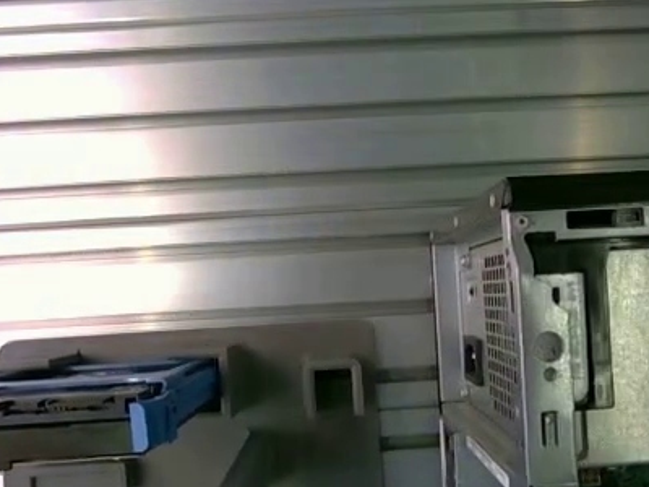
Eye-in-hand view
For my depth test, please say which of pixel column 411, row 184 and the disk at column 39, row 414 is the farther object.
pixel column 411, row 184
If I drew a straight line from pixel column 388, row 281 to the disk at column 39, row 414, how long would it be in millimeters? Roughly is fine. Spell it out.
two hundred twelve millimetres
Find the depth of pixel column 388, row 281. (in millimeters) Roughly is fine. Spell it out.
three hundred eighty millimetres
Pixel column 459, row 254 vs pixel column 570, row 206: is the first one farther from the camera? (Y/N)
Y
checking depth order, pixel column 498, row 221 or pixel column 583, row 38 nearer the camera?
pixel column 498, row 221
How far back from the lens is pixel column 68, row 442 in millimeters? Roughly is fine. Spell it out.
two hundred twenty-two millimetres
